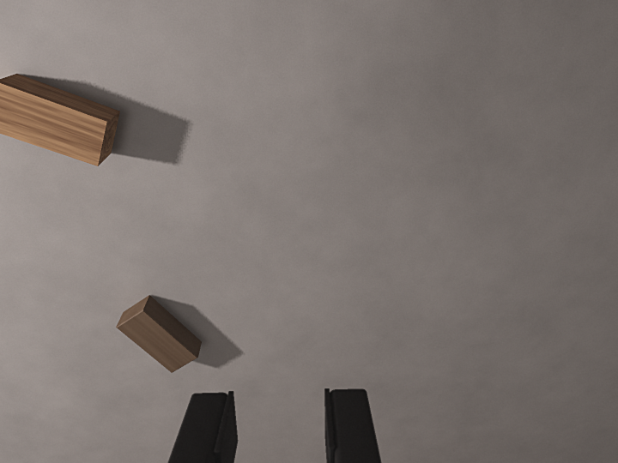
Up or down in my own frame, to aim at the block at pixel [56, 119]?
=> Up
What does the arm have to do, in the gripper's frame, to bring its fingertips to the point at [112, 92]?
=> Left: 0.129 metres, up: 0.098 metres, forward: 0.216 metres
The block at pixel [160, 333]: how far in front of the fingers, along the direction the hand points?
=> 0.233 metres
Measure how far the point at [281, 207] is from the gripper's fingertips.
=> 0.239 metres
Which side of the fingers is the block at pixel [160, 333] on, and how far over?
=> Left: 0.122 metres
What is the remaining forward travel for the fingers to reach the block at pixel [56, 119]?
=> 0.190 metres
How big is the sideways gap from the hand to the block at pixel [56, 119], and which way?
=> Left: 0.158 metres
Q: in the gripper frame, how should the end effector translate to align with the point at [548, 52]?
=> Right: 0.186 metres, up: 0.125 metres
